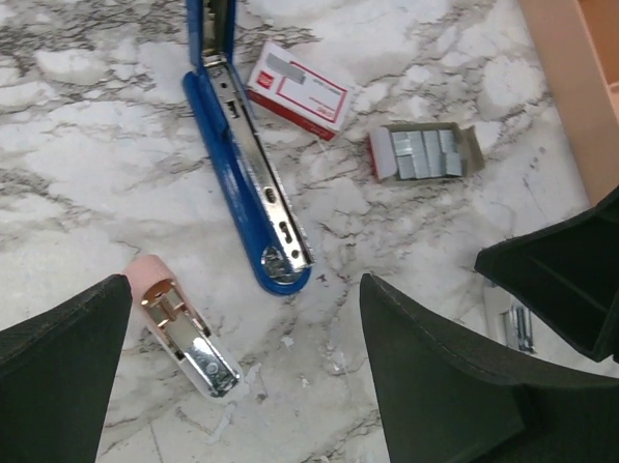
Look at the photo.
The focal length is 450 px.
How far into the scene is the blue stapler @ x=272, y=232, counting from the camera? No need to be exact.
10 inches.
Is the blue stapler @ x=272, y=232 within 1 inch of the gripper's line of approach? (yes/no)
No.
